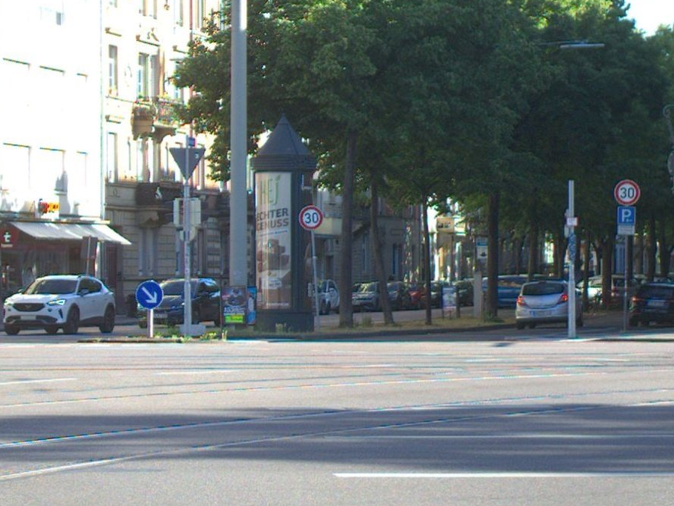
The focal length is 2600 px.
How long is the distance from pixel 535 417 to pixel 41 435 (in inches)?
188

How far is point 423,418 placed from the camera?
22.5 meters

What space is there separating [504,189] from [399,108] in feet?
23.1

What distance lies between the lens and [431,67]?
6948 centimetres

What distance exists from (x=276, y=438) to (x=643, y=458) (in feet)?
9.32

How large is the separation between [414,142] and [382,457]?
5928cm

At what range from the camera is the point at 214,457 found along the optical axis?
717 inches

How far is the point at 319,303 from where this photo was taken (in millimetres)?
65253

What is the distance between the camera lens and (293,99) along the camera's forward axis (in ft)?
234

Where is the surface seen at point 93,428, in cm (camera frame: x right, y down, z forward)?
(-198, 142, 2110)

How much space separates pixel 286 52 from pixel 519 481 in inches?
2056

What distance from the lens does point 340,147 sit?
73.3 m

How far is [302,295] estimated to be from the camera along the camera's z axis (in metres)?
65.1

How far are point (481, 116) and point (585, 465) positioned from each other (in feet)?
171

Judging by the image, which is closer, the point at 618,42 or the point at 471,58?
the point at 471,58

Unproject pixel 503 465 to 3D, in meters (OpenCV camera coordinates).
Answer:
(1.16, 1.46, 18.04)

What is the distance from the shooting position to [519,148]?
7521 centimetres

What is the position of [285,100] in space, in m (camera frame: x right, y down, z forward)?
(-1.39, -4.09, 70.17)

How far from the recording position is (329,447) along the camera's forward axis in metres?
19.1
